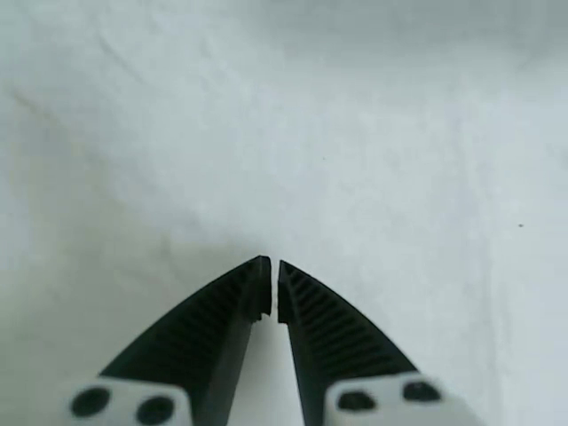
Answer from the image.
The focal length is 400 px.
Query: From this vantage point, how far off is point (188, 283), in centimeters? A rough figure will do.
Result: I'd say 14 cm.
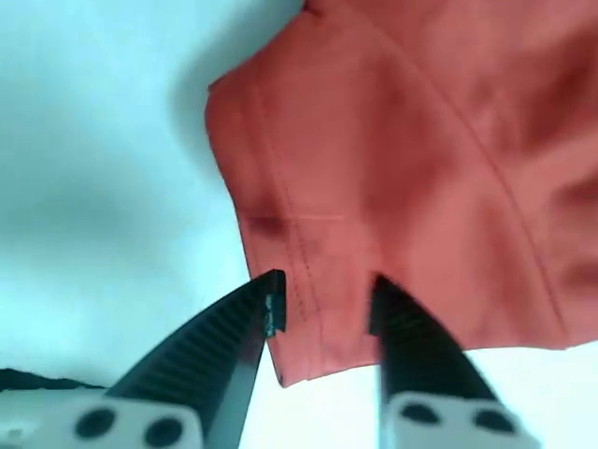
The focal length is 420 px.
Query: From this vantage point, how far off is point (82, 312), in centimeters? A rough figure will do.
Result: I'd say 15 cm.
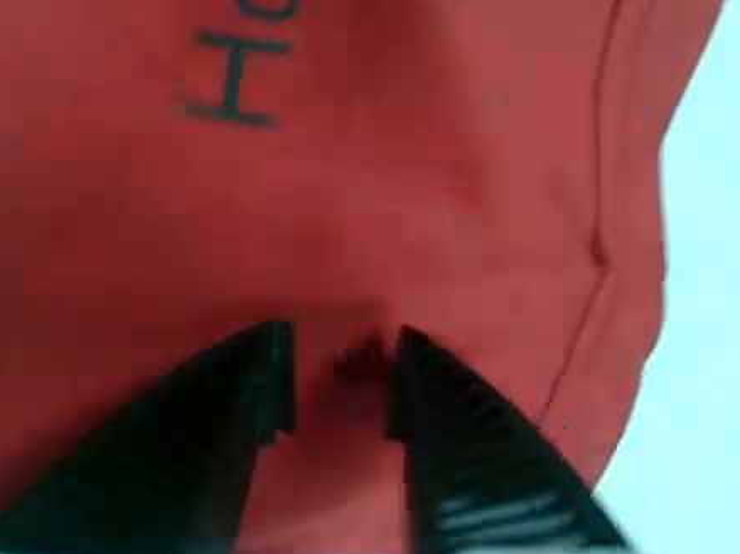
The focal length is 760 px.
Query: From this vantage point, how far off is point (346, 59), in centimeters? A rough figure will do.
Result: I'd say 16 cm.
